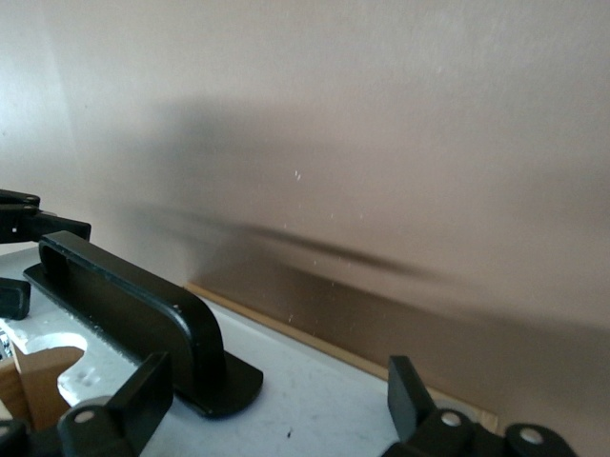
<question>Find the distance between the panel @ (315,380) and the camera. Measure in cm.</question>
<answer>16.9 centimeters</answer>
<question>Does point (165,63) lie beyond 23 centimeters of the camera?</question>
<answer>yes</answer>
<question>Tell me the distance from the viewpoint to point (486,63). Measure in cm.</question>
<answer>18.8 centimeters</answer>
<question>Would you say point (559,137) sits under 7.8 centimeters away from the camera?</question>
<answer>no</answer>
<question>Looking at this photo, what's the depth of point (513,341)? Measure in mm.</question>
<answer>220 millimeters</answer>
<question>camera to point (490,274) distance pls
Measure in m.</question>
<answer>0.218 meters</answer>
